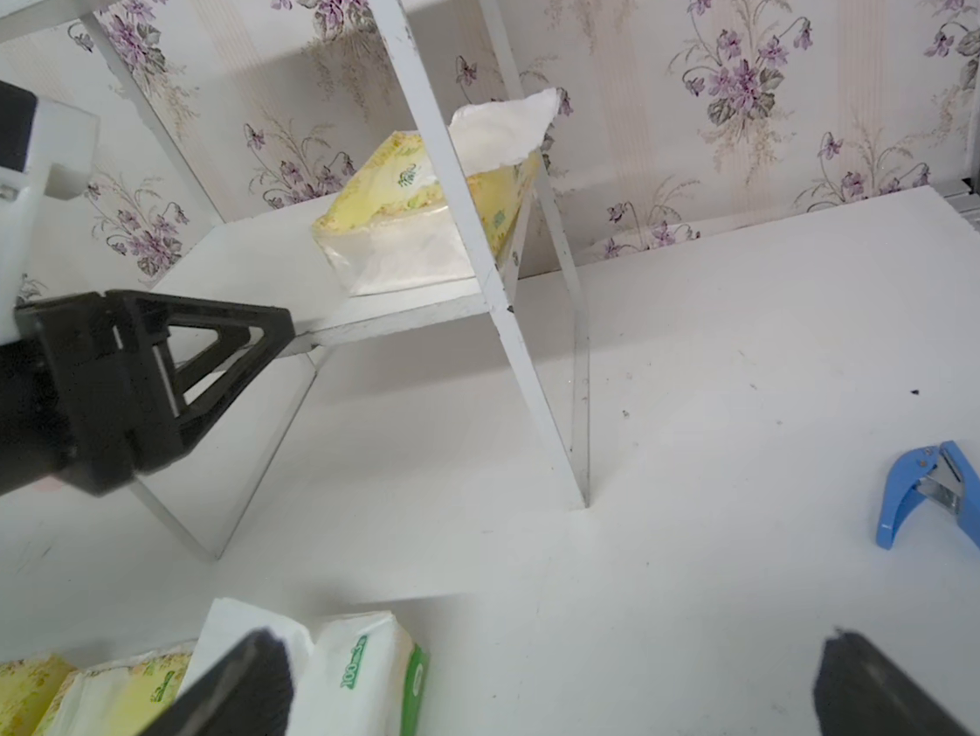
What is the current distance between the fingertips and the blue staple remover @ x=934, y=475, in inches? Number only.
11.7
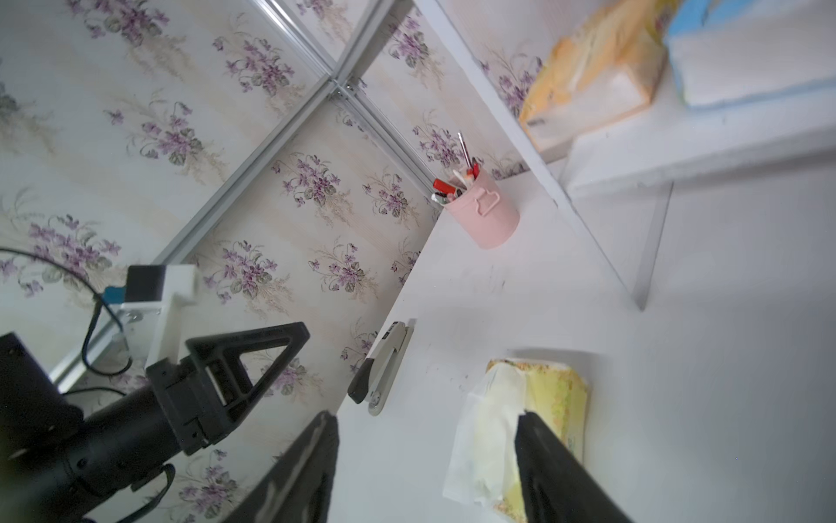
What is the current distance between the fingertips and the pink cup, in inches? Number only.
16.9
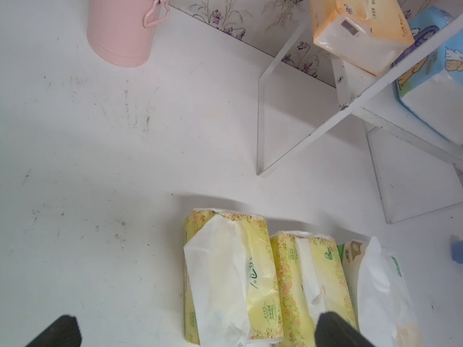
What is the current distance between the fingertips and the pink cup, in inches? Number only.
12.8
